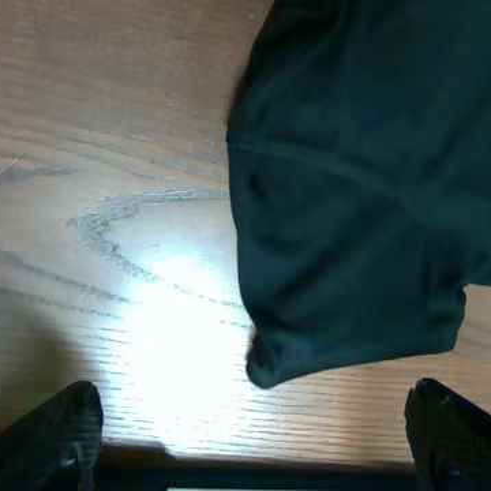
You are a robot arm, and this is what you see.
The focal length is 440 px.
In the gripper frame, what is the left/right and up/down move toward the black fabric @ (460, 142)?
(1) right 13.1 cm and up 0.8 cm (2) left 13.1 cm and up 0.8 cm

(1) right 13.1 cm and up 0.8 cm

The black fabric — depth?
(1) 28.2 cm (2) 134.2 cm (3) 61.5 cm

(1) 28.2 cm

